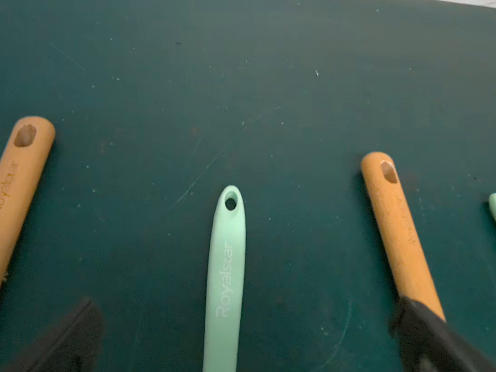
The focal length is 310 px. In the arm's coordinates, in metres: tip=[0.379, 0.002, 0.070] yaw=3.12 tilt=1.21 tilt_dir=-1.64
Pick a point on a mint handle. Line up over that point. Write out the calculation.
Mint handle: pixel (225, 282)
Going straight down, the gripper lands at: (232, 355)
Offset right in the image ~ -0.005 m
Offset up in the image ~ 0.028 m
Image right, in the arm's axes = (cos(yaw), sin(yaw)) = (cos(3.12), sin(3.12)) = (-1.000, 0.022)
Image up, in the arm's axes = (-sin(yaw), cos(yaw)) = (-0.022, -1.000)
Move = offset right * image right + offset up * image up = -0.005 * (-1.000, 0.022) + 0.028 * (-0.022, -1.000) = (0.004, -0.028) m
Goal = tip + move = (0.379, 0.002) + (0.004, -0.028) = (0.383, -0.026) m
Length of the move = sqrt(0.004**2 + (-0.028)**2) = 0.028 m
Lined up already (within 0.02 m)? 0.028 >= 0.02, so no
